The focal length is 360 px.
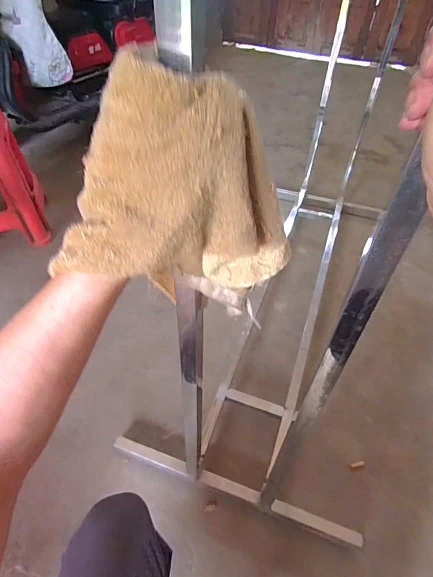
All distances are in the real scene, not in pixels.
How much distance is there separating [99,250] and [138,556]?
1.585ft

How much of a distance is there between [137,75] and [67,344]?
184mm

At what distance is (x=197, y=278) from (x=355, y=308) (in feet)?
0.507

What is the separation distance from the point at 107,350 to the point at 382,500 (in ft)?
2.585

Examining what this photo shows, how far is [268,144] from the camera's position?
87.11 inches

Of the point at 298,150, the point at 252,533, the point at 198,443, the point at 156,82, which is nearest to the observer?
the point at 156,82

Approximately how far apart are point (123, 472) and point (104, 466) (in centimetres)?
4.8

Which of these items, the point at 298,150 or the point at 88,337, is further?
the point at 298,150

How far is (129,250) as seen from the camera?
0.811 ft

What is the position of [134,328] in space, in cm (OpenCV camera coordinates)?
(-24.2, 11.9, 105.6)

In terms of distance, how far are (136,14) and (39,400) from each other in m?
2.576

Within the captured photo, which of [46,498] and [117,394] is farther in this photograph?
[117,394]

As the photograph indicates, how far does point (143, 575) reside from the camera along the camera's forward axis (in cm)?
49.6

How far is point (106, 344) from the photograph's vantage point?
100.0 centimetres

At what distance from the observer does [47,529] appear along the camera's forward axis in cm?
76.5

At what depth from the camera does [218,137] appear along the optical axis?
0.237 metres

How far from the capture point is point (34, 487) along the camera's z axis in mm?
786

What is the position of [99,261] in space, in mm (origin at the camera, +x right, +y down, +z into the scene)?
(-80, -18, 244)

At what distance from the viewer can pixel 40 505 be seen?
30.60 inches

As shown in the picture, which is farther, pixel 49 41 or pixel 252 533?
pixel 49 41

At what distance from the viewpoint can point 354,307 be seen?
32.0cm

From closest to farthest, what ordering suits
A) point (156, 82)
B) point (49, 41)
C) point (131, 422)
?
1. point (156, 82)
2. point (131, 422)
3. point (49, 41)

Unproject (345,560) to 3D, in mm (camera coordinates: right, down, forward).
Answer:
(276, 584, 764)
